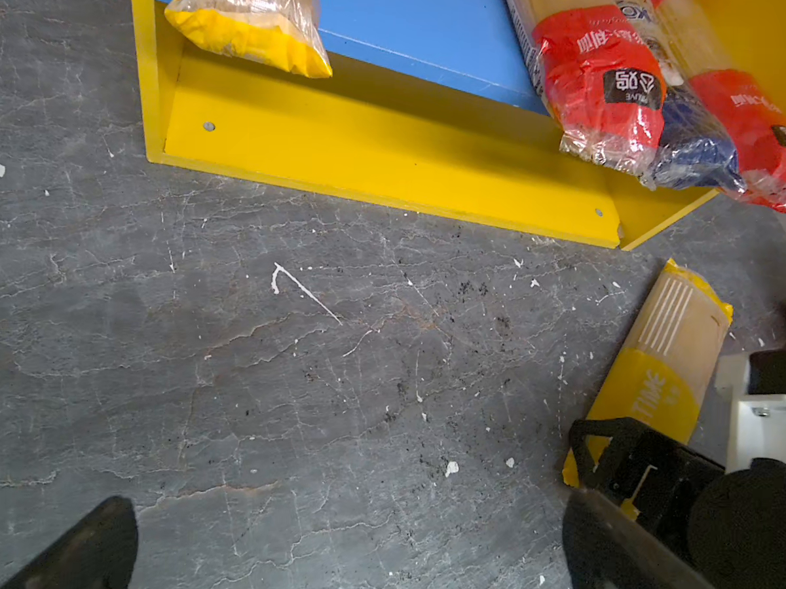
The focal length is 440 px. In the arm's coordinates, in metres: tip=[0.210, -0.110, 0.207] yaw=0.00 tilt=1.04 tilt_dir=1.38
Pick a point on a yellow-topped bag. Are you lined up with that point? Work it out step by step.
Yellow-topped bag: at (246, 12)
Spot straight below the gripper: (242, 547)
Error right in the picture ≈ -0.042 m
Error up in the picture ≈ 0.200 m
Picture right, in the arm's axes = (cos(yaw), sin(yaw)) = (cos(0.00), sin(0.00)) = (1.000, 0.000)
Picture up, in the arm's axes = (-sin(yaw), cos(yaw)) = (0.000, 1.000)
Move = error right · picture right + error up · picture up = -0.042 · (1.000, 0.000) + 0.200 · (0.000, 1.000) = (-0.042, 0.200) m
New position = tip + move = (0.210, -0.110) + (-0.042, 0.200) = (0.168, 0.090) m
Distance to move = √((-0.042)² + 0.200²) = 0.204 m
Lined up (within 0.02 m)? 0.204 ≥ 0.02, so no
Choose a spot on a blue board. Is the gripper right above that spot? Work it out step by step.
Blue board: at (416, 17)
Spot straight below the gripper: (242, 547)
Error right in the picture ≈ 0.067 m
Error up in the picture ≈ 0.296 m
Picture right, in the arm's axes = (cos(yaw), sin(yaw)) = (cos(0.00), sin(0.00)) = (1.000, 0.000)
Picture up, in the arm's axes = (-sin(yaw), cos(yaw)) = (0.000, 1.000)
Move = error right · picture right + error up · picture up = 0.067 · (1.000, 0.000) + 0.296 · (0.000, 1.000) = (0.067, 0.296) m
New position = tip + move = (0.210, -0.110) + (0.067, 0.296) = (0.277, 0.186) m
Distance to move = √(0.067² + 0.296²) = 0.303 m
Lined up (within 0.02 m)? 0.303 ≥ 0.02, so no
